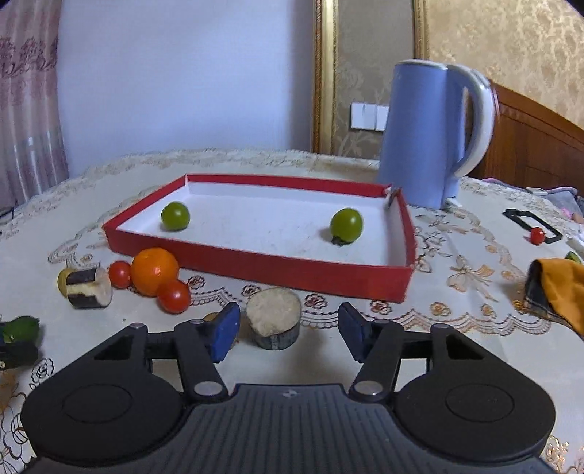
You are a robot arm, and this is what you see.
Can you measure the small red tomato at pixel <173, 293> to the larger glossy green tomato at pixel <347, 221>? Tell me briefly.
approx 0.177 m
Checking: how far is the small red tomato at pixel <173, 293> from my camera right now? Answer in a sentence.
The depth is 0.190 m.
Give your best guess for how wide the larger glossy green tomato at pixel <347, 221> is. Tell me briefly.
Just about 0.034 m.
